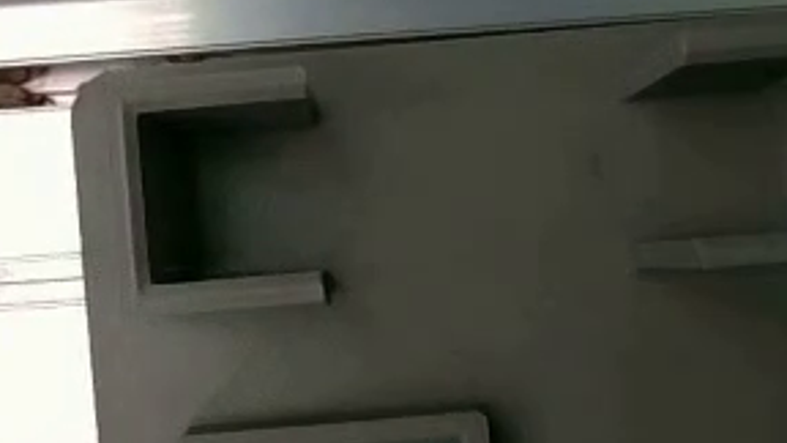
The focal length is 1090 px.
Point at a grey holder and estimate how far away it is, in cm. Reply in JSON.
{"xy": [771, 143], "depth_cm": 20.9}
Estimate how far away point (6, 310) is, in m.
0.221
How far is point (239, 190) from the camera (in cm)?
21.5
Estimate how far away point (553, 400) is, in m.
0.213
